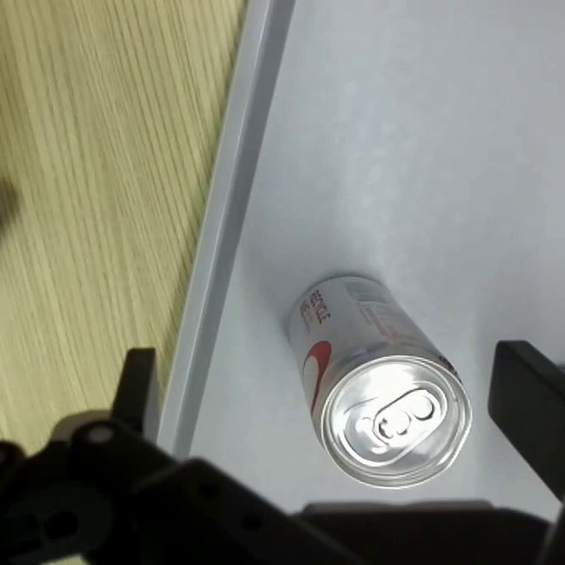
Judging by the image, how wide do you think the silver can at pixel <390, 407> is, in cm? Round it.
5
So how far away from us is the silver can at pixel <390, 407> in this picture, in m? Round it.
0.22
